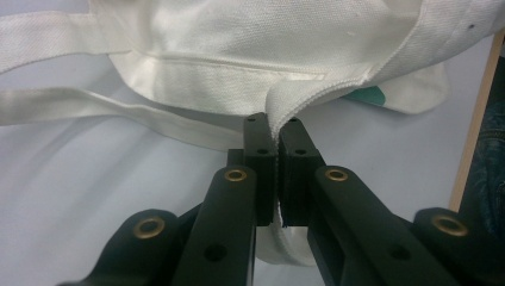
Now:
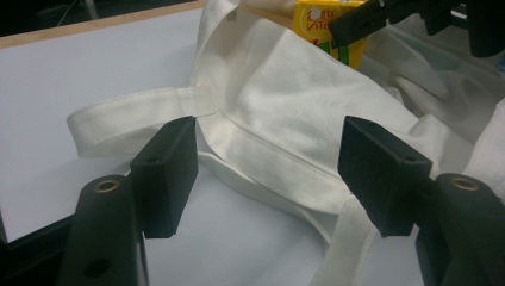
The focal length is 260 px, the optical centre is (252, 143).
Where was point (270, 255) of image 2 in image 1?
hidden
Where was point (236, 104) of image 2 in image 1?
[151, 34]
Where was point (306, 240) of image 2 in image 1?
hidden
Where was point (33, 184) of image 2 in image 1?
out of view
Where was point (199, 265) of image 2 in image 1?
hidden
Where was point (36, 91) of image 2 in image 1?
out of view
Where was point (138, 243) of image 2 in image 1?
on the gripper
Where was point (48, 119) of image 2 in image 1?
out of view
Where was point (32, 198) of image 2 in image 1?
out of view
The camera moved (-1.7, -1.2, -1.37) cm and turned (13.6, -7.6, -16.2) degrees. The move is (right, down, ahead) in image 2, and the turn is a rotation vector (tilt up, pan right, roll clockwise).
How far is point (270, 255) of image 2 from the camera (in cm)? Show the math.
Same point in image 1: hidden, so can't triangulate
Estimated depth ≈ 18.1 cm
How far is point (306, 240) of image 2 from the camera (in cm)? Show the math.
Same point in image 1: hidden, so can't triangulate
Estimated depth ≈ 19.2 cm
